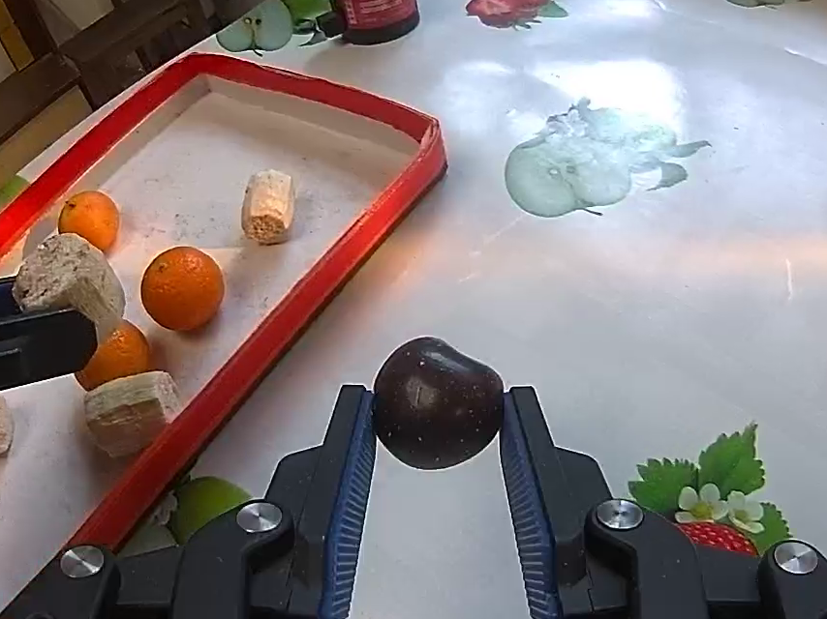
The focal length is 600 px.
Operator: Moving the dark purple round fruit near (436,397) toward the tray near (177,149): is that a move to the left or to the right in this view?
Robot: left
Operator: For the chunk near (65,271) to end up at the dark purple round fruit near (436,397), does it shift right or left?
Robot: right
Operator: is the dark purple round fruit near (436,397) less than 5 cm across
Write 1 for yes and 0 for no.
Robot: 1
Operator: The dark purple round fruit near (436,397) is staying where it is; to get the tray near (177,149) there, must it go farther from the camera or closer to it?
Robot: closer
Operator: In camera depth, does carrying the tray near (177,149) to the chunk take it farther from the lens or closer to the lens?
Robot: closer
